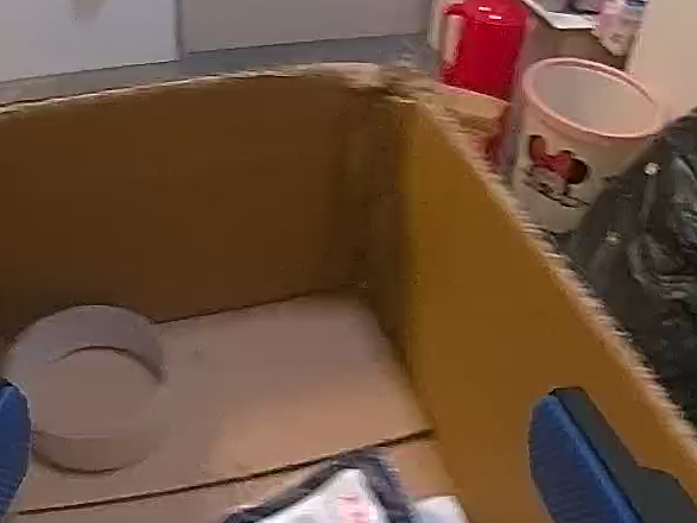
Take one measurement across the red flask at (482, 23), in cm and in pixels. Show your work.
True size ~ 14.3 cm
Endpoints: (443, 13), (526, 34)
Apparent size = sqrt((526 - 443)**2 + (34 - 13)**2) = 86 px
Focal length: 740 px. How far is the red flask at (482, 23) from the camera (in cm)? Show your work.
Depth = focal length * true size / apparent size = 740 * 14.3 / 86 = 123.0 cm
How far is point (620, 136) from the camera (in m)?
0.979
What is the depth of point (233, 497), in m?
0.313
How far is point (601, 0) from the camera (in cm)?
116.6
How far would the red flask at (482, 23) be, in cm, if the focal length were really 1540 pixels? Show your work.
Depth = focal length * true size / apparent size = 1540 * 14.3 / 86 = 256.1 cm
